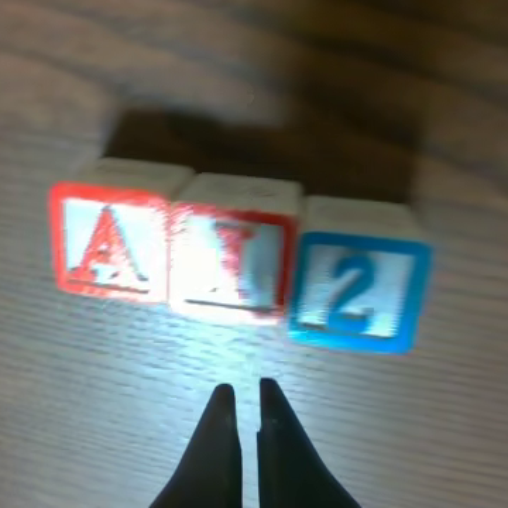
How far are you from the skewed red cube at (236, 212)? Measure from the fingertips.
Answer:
about 1.8 in
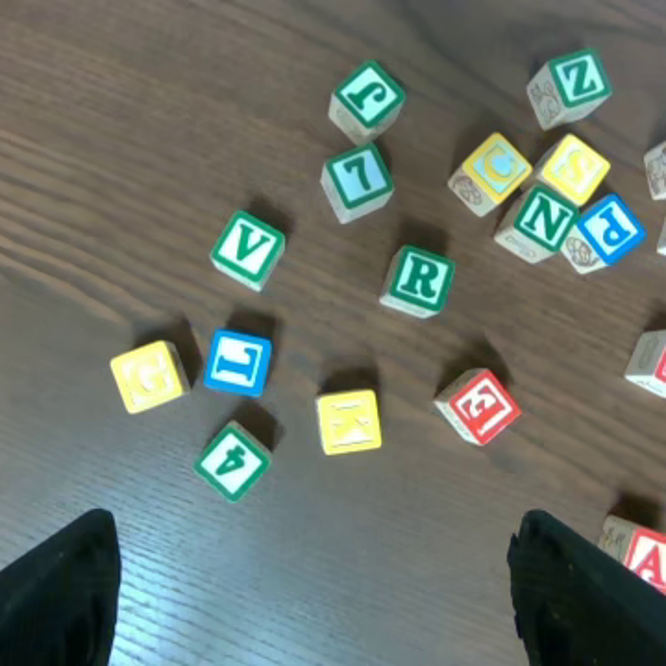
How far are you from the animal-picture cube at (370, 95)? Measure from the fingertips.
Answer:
about 11.3 in
